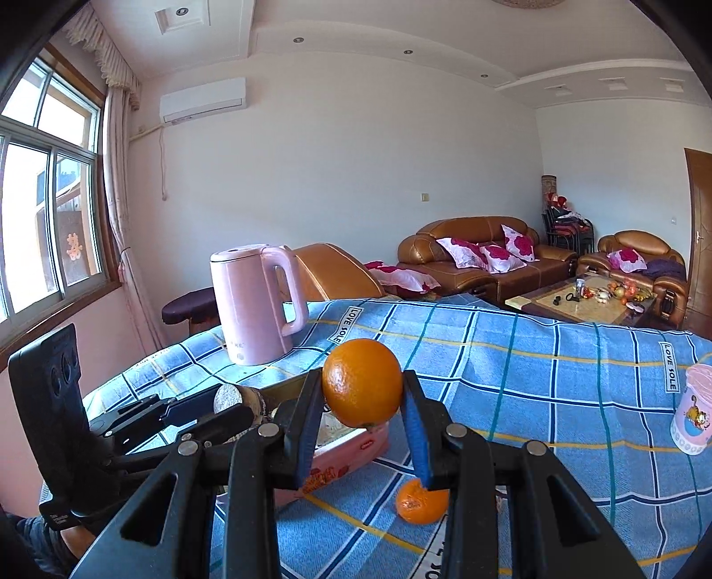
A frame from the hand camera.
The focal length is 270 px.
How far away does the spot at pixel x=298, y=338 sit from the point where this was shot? Approximately 56.3 centimeters.
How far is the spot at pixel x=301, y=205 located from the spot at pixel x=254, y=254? Best guess: 199.5 centimeters.
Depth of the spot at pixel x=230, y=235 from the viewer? Depth: 208.8 centimeters.
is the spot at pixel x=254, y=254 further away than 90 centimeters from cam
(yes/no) no
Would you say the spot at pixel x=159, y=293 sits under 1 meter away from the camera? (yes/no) no
